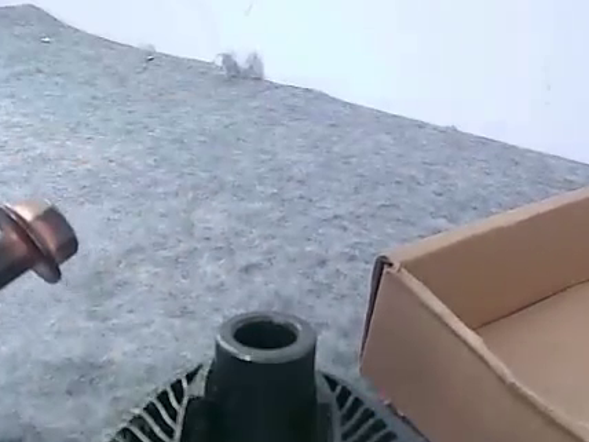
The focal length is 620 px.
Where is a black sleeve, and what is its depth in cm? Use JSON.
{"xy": [264, 408], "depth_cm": 10.4}
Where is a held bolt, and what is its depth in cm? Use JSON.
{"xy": [33, 241], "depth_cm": 12.4}
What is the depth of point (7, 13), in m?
0.62
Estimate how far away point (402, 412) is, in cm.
17.1
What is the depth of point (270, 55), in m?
0.47
